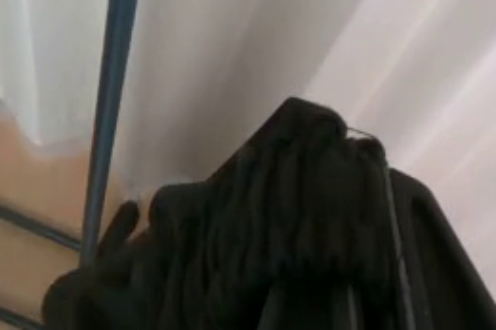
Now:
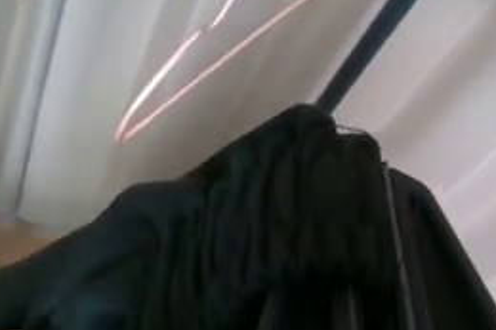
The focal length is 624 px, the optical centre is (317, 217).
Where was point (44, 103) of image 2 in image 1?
out of view
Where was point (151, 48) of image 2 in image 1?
out of view
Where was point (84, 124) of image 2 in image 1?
out of view
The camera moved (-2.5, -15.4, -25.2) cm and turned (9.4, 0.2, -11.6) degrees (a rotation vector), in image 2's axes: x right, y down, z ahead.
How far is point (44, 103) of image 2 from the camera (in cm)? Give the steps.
Match in image 1: out of view, so can't triangulate
Depth ≈ 111.2 cm
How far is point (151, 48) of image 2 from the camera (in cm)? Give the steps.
Match in image 1: out of view, so can't triangulate
Depth ≈ 101.0 cm
